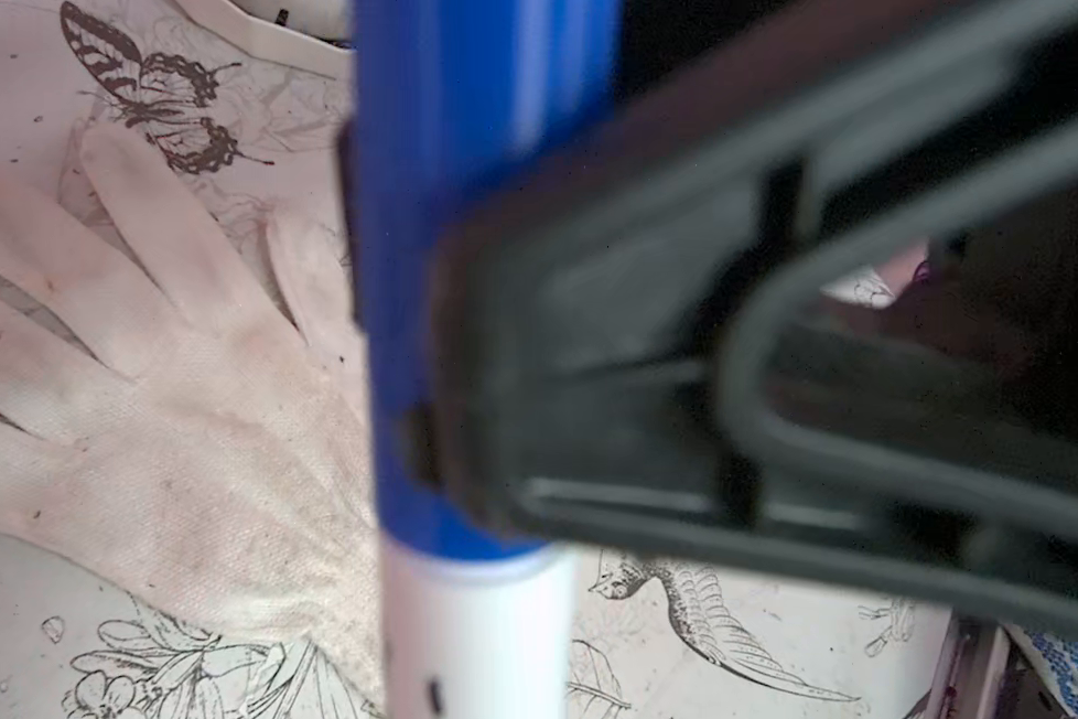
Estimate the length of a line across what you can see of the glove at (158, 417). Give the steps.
Physical size ≈ 11.1 cm
Edge pixels: (91, 570), (233, 248)
Size in pixels = √((233 − 91)² + (570 − 248)²) = 352 px
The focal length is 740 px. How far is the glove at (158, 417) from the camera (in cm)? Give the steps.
Depth = focal length × physical size ÷ size in pixels = 740 × 11.1 ÷ 352 = 23.3 cm
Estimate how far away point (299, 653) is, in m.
0.23
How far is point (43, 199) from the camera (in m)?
0.24
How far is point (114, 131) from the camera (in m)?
0.26
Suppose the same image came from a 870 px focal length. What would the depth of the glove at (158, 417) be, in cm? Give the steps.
Depth = focal length × physical size ÷ size in pixels = 870 × 11.1 ÷ 352 = 27.4 cm
